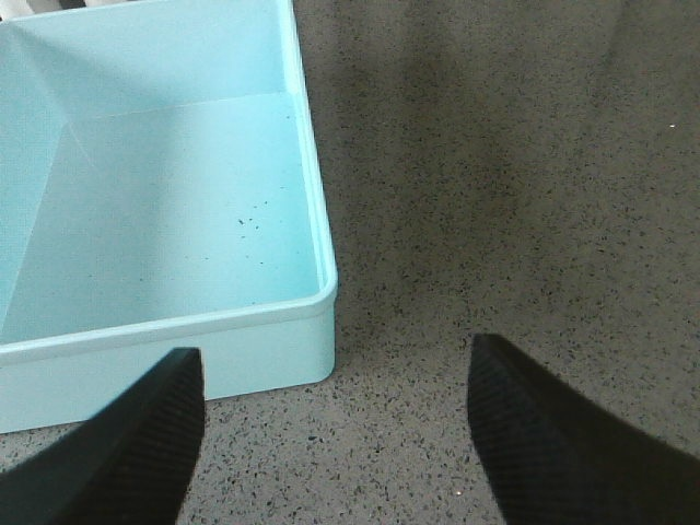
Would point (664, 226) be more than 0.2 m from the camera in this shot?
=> yes
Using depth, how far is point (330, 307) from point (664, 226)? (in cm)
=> about 26.5 cm
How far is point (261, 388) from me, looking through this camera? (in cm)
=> about 31.4 cm
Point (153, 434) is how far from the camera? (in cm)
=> about 8.6 cm
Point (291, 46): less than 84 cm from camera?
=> yes
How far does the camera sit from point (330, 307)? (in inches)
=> about 10.1 in
